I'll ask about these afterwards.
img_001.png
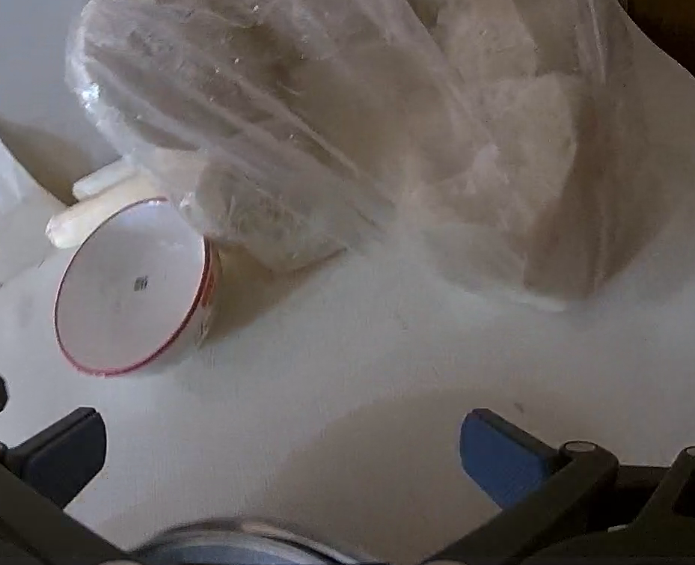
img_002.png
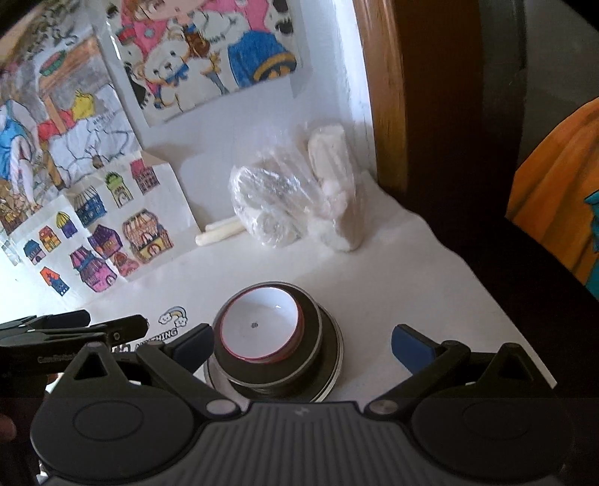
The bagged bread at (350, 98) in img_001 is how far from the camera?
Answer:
Approx. 5.9 in.
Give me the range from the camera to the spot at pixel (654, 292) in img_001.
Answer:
Approx. 7.4 in.
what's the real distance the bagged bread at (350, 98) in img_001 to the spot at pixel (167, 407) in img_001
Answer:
Approx. 6.4 in.
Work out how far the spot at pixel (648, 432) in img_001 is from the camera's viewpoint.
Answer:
Approx. 6.6 in.
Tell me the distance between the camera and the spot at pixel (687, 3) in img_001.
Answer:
Approx. 8.2 in.
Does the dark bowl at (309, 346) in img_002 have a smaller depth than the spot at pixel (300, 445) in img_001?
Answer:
No.
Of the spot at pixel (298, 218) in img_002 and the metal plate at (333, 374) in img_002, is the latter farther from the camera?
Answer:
No.
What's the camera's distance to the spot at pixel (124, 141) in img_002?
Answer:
Approx. 13.0 in.
